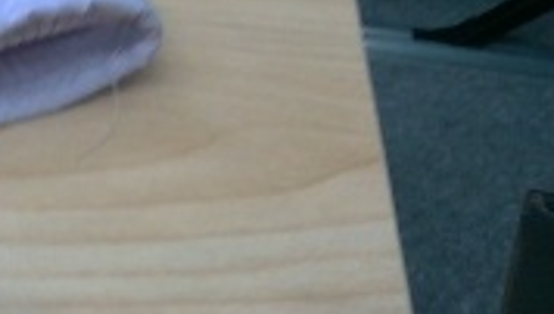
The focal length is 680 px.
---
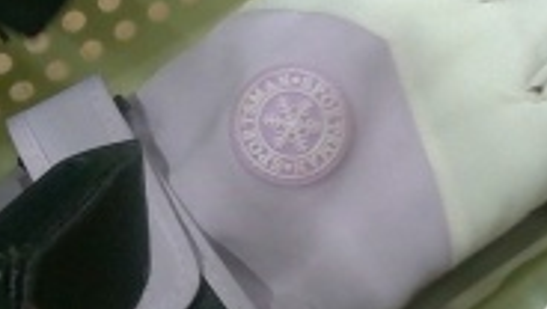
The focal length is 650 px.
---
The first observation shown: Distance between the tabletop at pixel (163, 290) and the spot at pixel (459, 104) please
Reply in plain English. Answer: Straight-line distance, the tabletop at pixel (163, 290) to the spot at pixel (459, 104): 116.4 cm.
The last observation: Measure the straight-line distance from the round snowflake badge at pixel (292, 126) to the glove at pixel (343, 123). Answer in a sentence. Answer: From the round snowflake badge at pixel (292, 126) to the glove at pixel (343, 123) it is 1.2 cm.
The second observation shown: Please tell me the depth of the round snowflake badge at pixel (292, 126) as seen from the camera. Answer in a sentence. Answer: The round snowflake badge at pixel (292, 126) is at a depth of 15.6 cm.
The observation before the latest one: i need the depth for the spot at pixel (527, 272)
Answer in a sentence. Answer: Seen from the camera, the spot at pixel (527, 272) lies at a depth of 9.4 cm.
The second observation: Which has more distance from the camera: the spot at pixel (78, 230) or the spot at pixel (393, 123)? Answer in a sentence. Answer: Out of the spot at pixel (393, 123) and the spot at pixel (78, 230), the one further from the camera is the spot at pixel (393, 123).
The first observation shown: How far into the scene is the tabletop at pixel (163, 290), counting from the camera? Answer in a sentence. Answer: The distance between the lens and the tabletop at pixel (163, 290) is 14.0 cm.
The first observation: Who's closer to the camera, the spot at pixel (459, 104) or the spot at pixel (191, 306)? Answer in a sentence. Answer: For the spot at pixel (459, 104) versus the spot at pixel (191, 306), closer to the camera is the spot at pixel (191, 306).
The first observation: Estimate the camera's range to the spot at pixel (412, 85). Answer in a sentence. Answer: The camera sees the spot at pixel (412, 85) at a depth of 126.6 cm.
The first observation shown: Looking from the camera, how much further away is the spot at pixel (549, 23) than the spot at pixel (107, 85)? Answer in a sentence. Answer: The spot at pixel (549, 23) is more remote from the camera than the spot at pixel (107, 85) by 131.8 cm.
